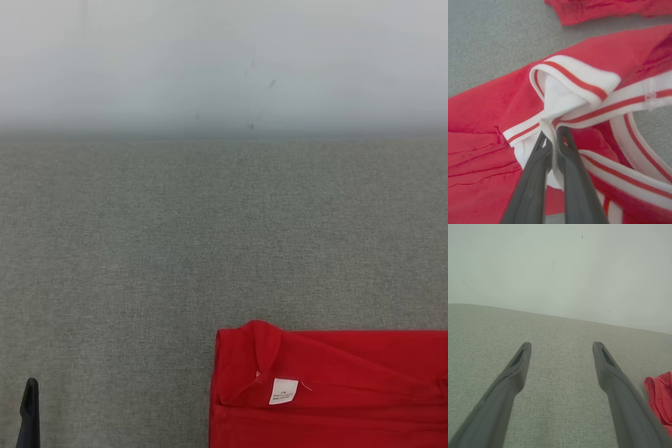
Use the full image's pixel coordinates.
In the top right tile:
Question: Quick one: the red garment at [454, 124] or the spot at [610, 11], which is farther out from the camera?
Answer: red garment at [454, 124]

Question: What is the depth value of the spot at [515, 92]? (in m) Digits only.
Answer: 0.176

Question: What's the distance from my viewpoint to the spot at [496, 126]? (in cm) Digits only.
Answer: 17.5

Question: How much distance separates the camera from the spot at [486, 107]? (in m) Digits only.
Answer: 0.181

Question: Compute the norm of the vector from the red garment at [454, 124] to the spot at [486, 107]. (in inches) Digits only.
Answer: 1.8

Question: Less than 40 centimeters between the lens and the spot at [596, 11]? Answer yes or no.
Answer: Yes.

